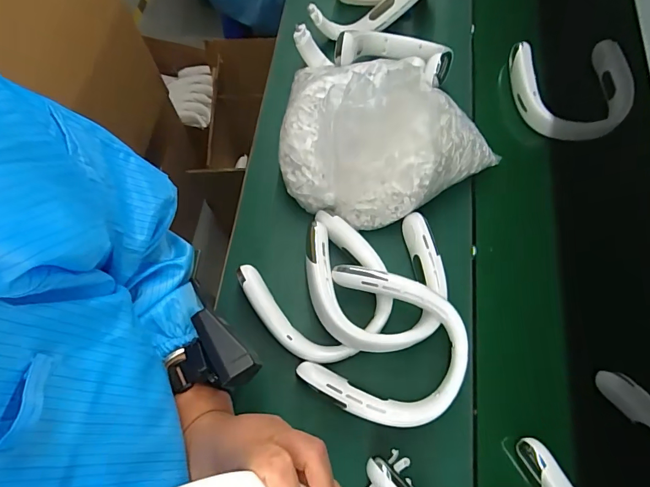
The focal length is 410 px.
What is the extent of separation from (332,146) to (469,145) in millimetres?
211

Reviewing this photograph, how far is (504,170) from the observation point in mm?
709

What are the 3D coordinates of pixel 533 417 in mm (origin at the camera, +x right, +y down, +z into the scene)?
(303, 253, 601)

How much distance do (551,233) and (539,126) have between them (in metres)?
0.184

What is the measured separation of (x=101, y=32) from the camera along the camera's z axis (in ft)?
2.624

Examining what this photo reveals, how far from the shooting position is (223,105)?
45.88 inches

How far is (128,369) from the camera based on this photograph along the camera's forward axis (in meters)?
0.260

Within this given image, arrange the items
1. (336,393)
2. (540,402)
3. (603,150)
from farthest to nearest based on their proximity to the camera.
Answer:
(603,150) → (540,402) → (336,393)

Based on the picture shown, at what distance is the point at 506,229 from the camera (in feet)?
2.234

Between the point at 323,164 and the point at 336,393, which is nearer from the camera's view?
the point at 336,393

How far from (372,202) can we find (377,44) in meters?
0.326

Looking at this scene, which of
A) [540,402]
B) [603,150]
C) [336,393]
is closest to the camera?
[336,393]

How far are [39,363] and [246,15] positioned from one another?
1.179m

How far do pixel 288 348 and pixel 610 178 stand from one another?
577 mm

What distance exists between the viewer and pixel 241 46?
102.9 cm

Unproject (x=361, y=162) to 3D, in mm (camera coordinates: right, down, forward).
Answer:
(51, -113, 580)

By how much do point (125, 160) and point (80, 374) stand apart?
0.566 feet

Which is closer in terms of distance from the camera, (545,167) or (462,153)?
(462,153)

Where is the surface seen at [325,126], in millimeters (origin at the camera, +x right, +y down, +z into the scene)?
(0, -163, 578)

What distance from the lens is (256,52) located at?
103.6 cm

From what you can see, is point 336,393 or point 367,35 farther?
point 367,35

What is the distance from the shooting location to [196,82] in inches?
51.41

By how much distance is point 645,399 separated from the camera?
52.8 centimetres
